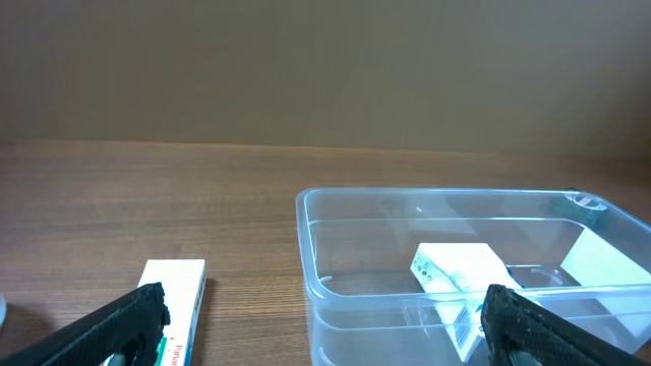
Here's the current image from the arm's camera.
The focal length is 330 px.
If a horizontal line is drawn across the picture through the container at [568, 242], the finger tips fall below it.
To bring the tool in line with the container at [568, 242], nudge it right.
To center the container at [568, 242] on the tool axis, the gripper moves 265 millimeters right and 144 millimeters down.
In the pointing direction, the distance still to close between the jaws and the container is 224 millimeters.
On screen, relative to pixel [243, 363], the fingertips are higher.
